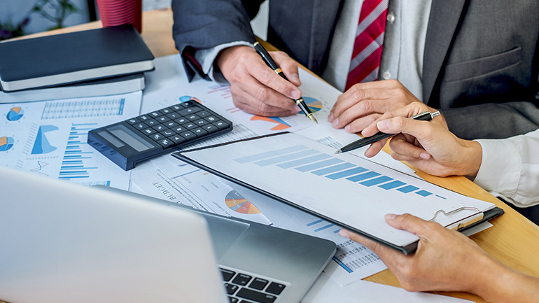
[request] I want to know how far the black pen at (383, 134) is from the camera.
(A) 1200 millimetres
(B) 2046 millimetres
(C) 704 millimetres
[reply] C
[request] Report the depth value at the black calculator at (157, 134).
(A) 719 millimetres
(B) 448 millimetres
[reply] A
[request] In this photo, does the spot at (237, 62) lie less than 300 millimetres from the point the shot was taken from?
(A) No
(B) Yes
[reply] A
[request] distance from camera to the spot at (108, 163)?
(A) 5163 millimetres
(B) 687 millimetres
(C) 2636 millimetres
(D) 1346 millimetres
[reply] B
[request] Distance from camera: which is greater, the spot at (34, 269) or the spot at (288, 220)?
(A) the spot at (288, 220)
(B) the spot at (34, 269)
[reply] A
